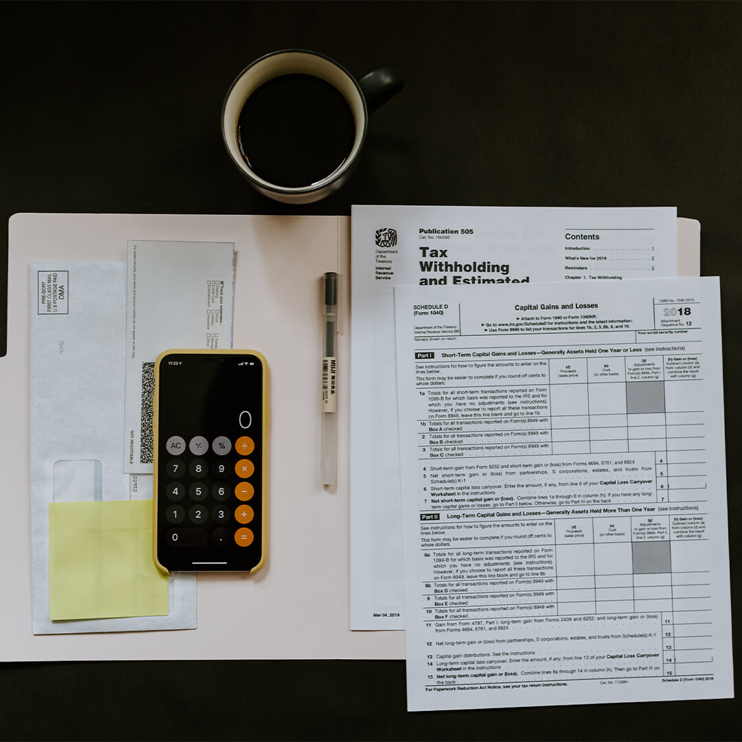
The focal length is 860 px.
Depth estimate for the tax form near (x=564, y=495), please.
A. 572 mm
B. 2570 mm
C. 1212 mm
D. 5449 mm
A
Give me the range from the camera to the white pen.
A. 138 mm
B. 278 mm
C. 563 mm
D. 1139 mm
C
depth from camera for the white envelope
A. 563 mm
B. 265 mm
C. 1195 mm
A
